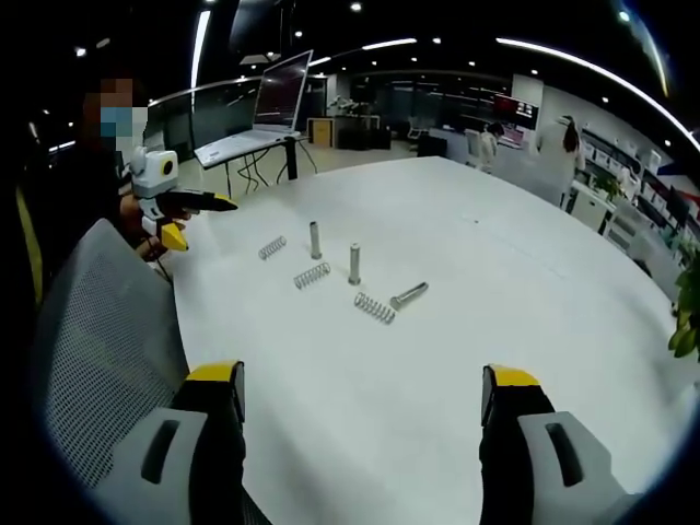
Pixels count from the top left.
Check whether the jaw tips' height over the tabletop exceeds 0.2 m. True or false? False.
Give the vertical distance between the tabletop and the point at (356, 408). 0.000 m.
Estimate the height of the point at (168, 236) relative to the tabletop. 0.113 m.
